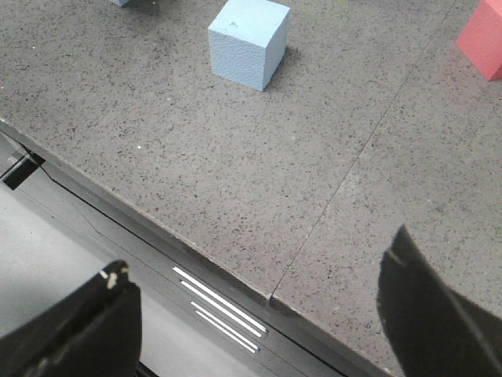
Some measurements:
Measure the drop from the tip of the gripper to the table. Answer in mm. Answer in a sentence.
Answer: The tips are 190 millimetres up.
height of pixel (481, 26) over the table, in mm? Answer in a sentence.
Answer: Its height is 37 millimetres.
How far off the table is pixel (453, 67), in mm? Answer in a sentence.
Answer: It's 0 millimetres up.
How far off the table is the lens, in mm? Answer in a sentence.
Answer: The camera is at 308 millimetres.
